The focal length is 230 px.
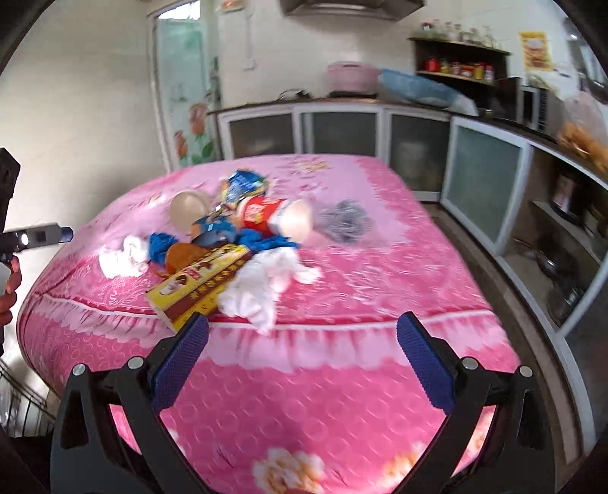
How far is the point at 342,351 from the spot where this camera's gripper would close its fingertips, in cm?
8.3

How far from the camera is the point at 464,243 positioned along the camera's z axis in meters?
1.15

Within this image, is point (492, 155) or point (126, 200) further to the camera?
point (492, 155)

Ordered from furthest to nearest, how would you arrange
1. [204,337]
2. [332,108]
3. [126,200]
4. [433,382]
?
[332,108], [126,200], [204,337], [433,382]

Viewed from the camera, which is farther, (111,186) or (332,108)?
(111,186)

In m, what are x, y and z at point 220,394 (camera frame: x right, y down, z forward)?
(-0.064, 0.113, 0.145)

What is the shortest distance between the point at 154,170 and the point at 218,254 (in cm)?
199.3

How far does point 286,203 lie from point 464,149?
127.4 centimetres

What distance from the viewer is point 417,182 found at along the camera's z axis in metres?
1.36

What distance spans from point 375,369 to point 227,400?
0.12 meters

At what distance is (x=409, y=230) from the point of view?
344 millimetres

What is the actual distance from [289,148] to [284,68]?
789mm

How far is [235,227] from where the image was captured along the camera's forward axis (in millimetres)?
292

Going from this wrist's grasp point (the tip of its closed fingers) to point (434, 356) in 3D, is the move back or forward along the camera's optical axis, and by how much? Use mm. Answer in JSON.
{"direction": "back", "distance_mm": 61}

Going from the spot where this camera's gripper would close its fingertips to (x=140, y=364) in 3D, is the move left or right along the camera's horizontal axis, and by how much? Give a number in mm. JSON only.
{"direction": "left", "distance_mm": 59}

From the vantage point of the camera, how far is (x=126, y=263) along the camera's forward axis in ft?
0.85

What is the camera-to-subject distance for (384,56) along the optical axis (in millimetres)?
1278

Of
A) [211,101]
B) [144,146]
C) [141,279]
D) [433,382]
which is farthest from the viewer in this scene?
[211,101]

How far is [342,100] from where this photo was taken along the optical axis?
104.9 centimetres

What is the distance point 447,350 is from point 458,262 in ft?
0.89

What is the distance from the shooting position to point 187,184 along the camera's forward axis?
58.1cm

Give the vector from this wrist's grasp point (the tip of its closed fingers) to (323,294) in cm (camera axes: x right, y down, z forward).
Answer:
(2.0, 1.5, 12.0)

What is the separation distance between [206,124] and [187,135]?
0.29 metres

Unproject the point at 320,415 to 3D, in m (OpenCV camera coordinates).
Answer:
(0.012, 0.120, 0.135)

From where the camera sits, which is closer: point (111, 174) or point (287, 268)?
point (287, 268)

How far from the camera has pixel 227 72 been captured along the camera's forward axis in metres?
1.35

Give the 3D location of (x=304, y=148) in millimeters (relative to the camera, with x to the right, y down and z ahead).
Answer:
(4, -550, 1228)
